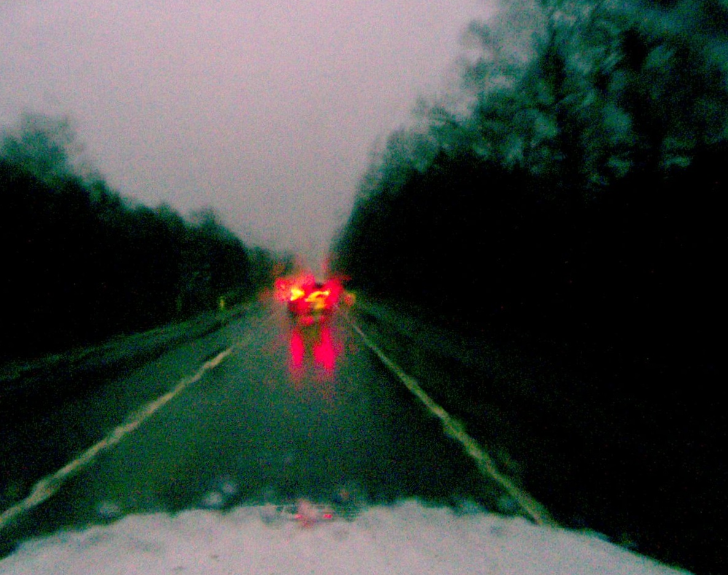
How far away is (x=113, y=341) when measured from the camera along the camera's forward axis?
50.6 feet

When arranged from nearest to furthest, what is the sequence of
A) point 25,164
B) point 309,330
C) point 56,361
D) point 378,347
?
point 56,361
point 378,347
point 309,330
point 25,164

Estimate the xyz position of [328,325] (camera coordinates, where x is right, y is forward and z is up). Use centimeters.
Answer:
(-147, 2296, -147)

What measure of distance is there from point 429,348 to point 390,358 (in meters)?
1.96

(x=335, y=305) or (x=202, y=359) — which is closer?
(x=202, y=359)

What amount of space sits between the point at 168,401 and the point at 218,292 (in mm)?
31486

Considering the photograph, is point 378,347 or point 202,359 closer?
point 202,359

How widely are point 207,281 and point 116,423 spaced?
35.2 meters

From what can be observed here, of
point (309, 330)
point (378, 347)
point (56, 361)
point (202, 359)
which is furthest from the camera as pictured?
point (309, 330)

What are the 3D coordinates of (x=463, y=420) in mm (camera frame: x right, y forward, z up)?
(1037, 6553, -1417)

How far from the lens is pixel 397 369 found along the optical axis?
34.7 feet

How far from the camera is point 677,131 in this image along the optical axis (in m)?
16.2

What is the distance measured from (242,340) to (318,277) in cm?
720

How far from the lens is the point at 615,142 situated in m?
18.7

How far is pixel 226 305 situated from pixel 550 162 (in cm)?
2385

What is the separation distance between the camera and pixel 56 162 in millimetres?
30665

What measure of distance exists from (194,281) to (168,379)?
3305 centimetres

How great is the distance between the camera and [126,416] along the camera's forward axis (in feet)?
21.1

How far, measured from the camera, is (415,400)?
785 cm

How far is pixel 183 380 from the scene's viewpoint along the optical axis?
9.09m

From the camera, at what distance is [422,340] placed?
14542 mm

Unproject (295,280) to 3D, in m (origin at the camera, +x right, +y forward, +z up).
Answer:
(-2.72, 22.78, 0.24)
